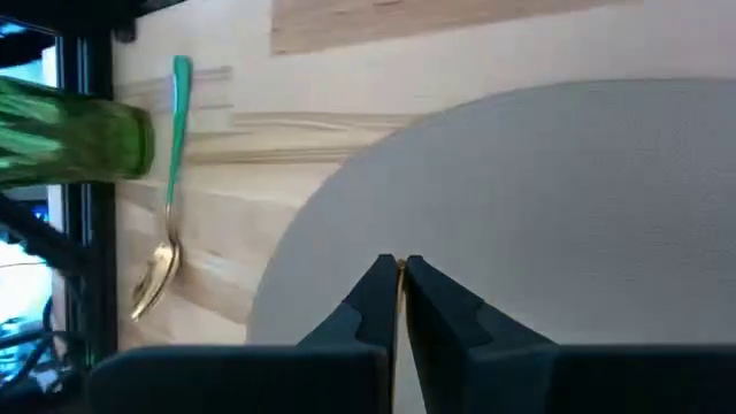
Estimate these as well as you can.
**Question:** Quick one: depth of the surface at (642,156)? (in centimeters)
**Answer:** 12.5 centimeters

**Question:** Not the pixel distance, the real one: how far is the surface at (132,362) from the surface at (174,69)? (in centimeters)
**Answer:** 29.8 centimeters

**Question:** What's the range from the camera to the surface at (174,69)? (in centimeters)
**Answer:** 27.5 centimeters

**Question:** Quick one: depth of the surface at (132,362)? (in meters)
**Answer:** 0.033 meters

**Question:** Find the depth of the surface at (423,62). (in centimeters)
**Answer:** 16.7 centimeters

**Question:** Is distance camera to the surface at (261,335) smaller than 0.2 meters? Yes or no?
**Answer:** no

